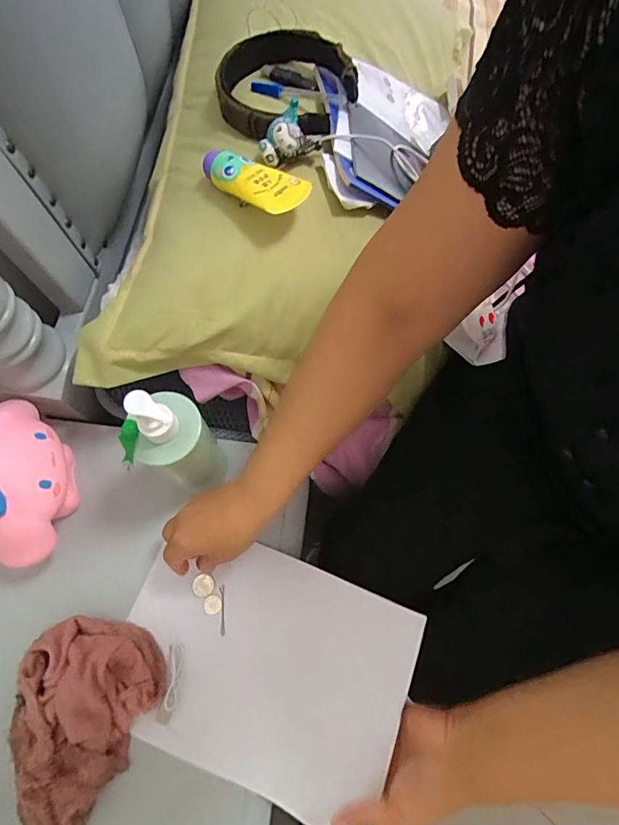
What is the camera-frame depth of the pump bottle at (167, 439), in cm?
42.9
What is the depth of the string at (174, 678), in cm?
43.8
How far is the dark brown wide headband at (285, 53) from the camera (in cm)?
47.4
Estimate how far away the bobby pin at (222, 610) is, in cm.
46.6
